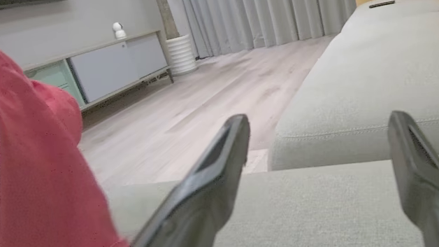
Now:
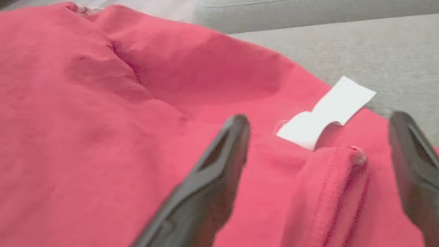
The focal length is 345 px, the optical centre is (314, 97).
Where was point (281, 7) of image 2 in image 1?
[349, 137]
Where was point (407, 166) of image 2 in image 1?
on the gripper
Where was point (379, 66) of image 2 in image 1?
out of view
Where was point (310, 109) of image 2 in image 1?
out of view
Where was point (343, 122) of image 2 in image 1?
out of view
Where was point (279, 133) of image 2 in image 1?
out of view
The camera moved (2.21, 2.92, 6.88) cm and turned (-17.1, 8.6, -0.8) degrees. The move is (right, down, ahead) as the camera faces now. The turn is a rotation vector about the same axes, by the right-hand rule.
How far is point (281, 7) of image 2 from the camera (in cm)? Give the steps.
Match in image 1: (349, 137)
Lens distortion: small
With the camera's turn undone = (349, 137) rotated by (17.1, -8.6, 0.8) degrees = (297, 33)
Parallax in y = 33 - 7 = 26 px
Pixels from centre = 33 - 97 = -64 px
Depth = (focal length · move down - pixels from centre · move ahead) / parallax = (345 · 2.92 - (-64) · 6.88) / 26 = (1007.4 - (-440.32)) / 26 = 1447.72 / 26 = 55.7 cm
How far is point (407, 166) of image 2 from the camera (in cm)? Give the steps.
Match in image 1: it moves with the camera, so can't triangulate
Depth ≈ 8.7 cm
